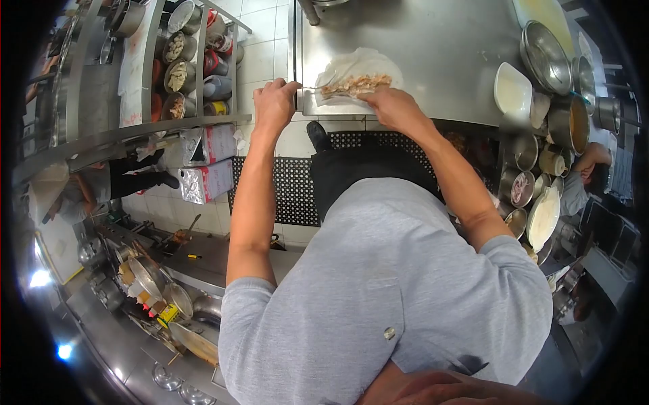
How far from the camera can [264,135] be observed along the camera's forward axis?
36.4cm

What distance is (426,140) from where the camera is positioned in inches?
12.69

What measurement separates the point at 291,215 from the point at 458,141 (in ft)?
3.10

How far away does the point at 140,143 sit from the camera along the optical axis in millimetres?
733

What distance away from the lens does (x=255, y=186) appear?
350 mm

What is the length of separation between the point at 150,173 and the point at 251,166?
180.1 centimetres

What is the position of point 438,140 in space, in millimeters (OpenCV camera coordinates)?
(183, -72, 316)

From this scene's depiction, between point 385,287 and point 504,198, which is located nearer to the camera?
point 385,287

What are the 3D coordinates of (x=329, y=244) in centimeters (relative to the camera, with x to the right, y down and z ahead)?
(-0.4, 8.8, 28.7)

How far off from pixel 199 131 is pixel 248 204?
0.97 m

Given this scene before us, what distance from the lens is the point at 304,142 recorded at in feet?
4.22

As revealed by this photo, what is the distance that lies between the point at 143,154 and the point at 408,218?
53.85 inches

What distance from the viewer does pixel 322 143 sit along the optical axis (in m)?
1.26

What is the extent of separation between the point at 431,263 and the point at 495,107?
0.50 meters

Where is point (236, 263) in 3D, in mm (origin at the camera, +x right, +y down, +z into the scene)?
(-154, 131, 294)

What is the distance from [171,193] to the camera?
154.5 centimetres

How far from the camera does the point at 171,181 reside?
1466 millimetres

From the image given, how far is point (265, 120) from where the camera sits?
36.4 centimetres

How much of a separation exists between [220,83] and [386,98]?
98.8 centimetres
